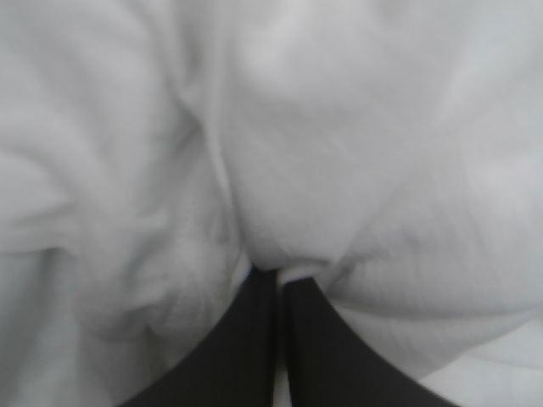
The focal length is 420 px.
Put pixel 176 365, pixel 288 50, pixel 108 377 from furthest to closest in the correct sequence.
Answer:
pixel 108 377
pixel 288 50
pixel 176 365

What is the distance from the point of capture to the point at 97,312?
11.1 cm

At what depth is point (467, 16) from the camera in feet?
0.325

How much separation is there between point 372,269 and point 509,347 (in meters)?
0.051

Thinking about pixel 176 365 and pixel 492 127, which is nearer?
pixel 176 365

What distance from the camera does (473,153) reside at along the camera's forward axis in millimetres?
106

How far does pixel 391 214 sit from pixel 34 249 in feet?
0.300

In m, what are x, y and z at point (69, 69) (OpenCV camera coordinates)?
(-0.047, -0.027, 0.099)

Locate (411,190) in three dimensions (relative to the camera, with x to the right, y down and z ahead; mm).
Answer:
(35, 2, 106)

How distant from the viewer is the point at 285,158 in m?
0.103

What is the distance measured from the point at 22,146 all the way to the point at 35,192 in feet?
0.037

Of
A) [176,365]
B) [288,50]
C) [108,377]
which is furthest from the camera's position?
[108,377]

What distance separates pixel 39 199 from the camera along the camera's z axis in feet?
0.341

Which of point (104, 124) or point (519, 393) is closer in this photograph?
point (104, 124)

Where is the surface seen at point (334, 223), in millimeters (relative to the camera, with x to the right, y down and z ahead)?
(16, 10, 104)

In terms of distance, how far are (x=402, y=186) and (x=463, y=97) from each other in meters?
0.026

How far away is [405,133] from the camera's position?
0.341 feet

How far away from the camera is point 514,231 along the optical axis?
10.6 cm

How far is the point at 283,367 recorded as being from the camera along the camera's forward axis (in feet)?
0.384

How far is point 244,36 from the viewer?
0.317 feet

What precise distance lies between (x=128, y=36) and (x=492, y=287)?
0.355 ft

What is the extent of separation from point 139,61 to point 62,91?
0.066ft

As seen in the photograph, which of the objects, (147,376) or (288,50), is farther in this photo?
(147,376)
